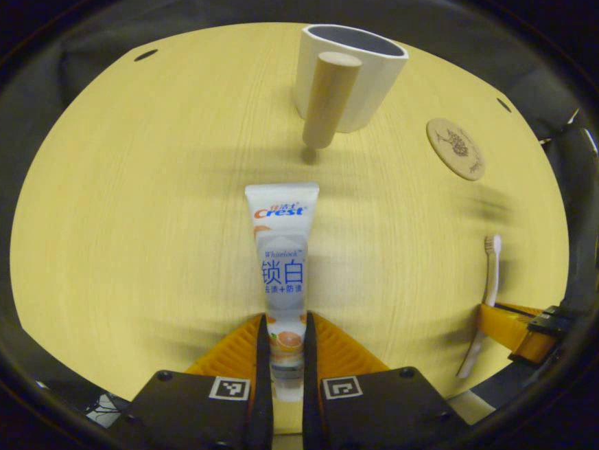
Which is nearer in depth, the round cork coaster at column 455, row 148 or pixel column 361, row 354?
pixel column 361, row 354
Which is the more distant of pixel column 368, row 122 and pixel column 250, row 271?
pixel column 368, row 122
By what amount is pixel column 247, row 86 deeper than the wooden desktop at column 136, row 216, in centimetres?
4.8 cm
Kindly provide the distance between the round cork coaster at column 455, row 148 and the wooden desktop at column 136, row 216. Answer in centimetres.
36.5 cm
What's the front-to-back distance from pixel column 175, row 264 to pixel column 127, row 125, relative to the camera, in centimetres?
2.6 cm
Find the distance between pixel column 121, row 278 and the camera. Answer in centimetres.
14.0 cm
Between pixel column 121, row 278 and pixel column 175, row 264, what's the distance, in centimetres?
6.3 cm
